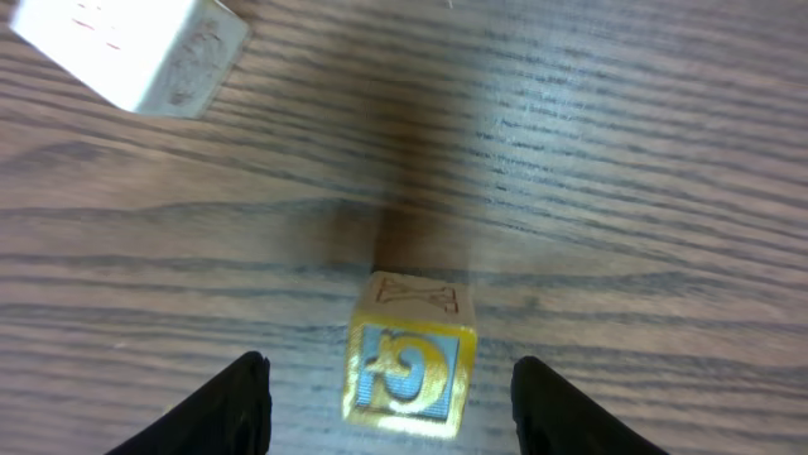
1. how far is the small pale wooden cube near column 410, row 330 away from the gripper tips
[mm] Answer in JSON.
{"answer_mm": 11}
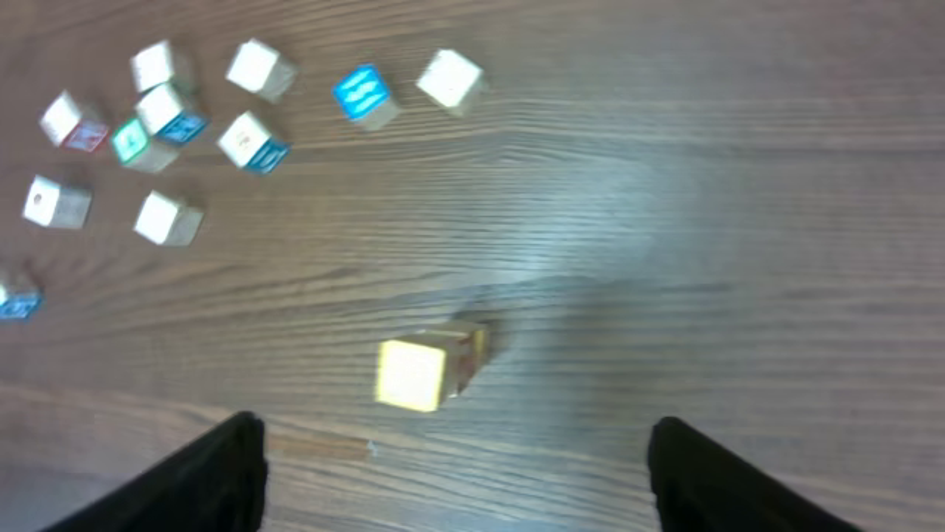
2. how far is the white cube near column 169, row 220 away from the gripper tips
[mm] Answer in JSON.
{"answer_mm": 369}
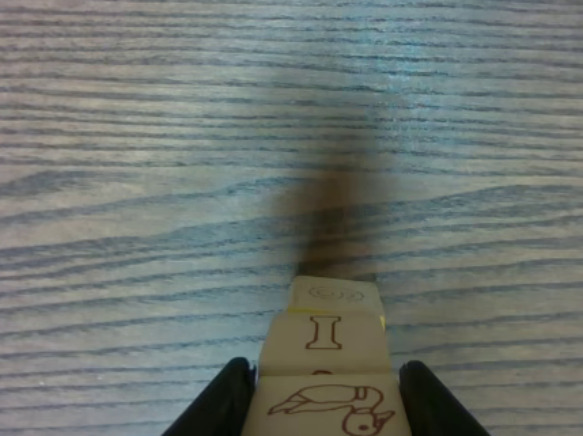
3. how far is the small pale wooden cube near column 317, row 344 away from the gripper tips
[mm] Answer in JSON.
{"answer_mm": 14}
